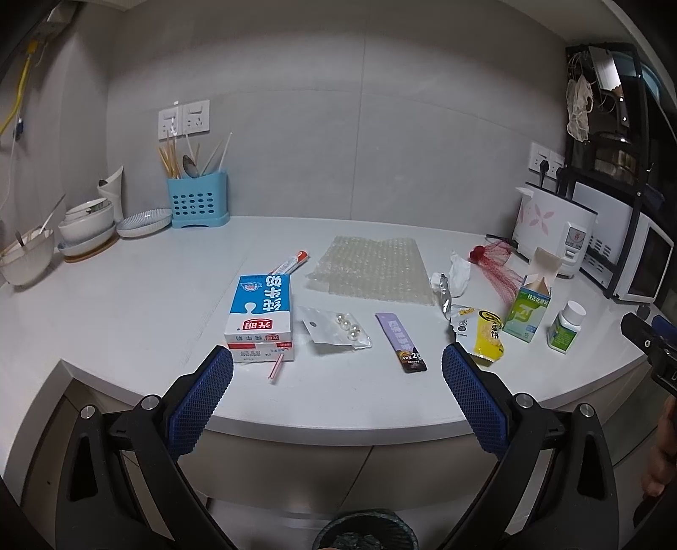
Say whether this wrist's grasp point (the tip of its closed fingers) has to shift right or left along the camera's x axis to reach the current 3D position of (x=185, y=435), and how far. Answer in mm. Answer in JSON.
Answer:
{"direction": "left", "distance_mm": 47}

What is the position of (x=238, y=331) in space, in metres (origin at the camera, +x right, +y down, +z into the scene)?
(-0.090, 0.049, 0.227)

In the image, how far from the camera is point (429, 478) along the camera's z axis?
347mm

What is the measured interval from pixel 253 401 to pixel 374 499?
474 mm

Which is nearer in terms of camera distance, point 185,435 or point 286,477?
point 185,435

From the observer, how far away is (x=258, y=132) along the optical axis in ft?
1.784

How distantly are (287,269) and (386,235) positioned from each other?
0.283 m

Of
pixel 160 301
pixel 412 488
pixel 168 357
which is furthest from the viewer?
pixel 412 488

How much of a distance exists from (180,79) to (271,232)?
519mm

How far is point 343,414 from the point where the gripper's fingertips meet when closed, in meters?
0.110

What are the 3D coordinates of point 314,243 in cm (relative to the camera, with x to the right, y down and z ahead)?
(-4.4, -7.0, 51.8)

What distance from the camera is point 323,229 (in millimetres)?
593

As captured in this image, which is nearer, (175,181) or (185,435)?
(185,435)

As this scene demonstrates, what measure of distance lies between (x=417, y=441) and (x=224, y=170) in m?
0.685

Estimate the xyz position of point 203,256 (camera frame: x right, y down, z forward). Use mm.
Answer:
(-249, -42, 445)

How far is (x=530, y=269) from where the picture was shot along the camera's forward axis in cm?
29.2

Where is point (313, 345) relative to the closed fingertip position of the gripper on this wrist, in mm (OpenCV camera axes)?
(-24, 38, 146)

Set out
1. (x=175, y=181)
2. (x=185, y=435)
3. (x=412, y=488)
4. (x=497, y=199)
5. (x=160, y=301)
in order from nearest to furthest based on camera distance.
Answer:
1. (x=185, y=435)
2. (x=160, y=301)
3. (x=412, y=488)
4. (x=175, y=181)
5. (x=497, y=199)

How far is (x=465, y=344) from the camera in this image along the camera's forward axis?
252 mm

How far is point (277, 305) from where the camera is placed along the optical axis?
0.265m

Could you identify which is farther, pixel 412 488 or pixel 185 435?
pixel 412 488

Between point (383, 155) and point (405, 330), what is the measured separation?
1.499 ft

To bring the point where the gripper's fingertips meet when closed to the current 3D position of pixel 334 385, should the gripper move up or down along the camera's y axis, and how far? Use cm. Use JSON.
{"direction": "down", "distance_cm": 6.6}

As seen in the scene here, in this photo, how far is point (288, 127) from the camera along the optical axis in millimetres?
541

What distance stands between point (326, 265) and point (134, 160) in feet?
2.232

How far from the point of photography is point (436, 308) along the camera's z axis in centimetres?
34.8

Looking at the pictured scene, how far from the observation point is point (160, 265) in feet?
1.343
